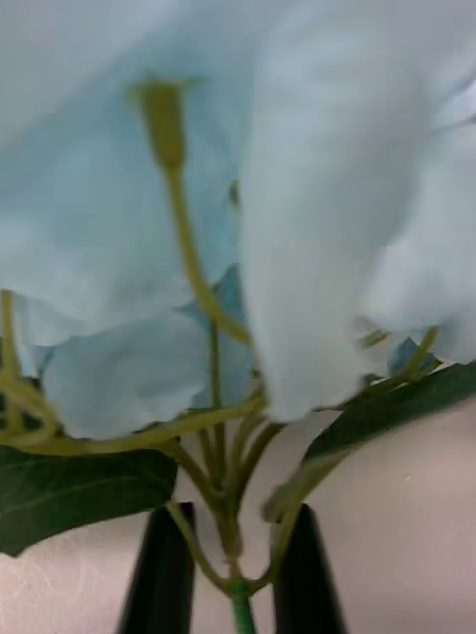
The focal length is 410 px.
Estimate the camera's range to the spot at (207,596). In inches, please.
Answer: It's about 5 inches away.
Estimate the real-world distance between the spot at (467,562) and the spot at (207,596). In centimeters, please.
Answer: Roughly 8 centimeters.
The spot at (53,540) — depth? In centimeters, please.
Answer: It's about 12 centimeters away.
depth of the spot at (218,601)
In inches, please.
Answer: Its depth is about 5 inches.
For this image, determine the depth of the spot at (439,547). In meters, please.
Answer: Maybe 0.13 meters.
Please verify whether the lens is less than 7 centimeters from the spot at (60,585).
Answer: No.
